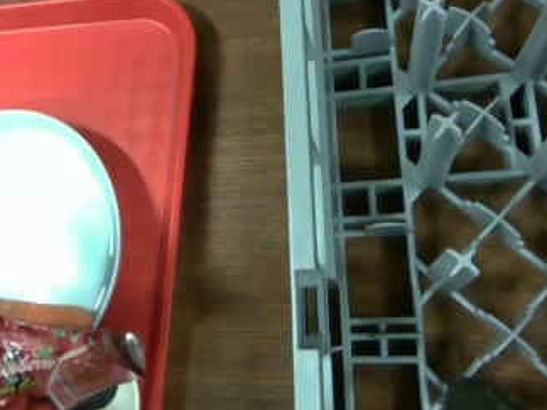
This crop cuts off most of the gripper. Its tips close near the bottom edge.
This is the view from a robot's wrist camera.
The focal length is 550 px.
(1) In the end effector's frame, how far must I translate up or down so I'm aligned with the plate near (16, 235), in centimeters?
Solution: Down by 9.9 centimeters
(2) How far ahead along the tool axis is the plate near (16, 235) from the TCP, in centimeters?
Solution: 24.7 centimeters
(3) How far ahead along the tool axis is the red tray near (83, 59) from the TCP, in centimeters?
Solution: 31.4 centimeters
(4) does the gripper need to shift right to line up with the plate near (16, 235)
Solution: No
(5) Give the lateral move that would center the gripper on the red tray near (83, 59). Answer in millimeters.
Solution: Left by 88 millimeters
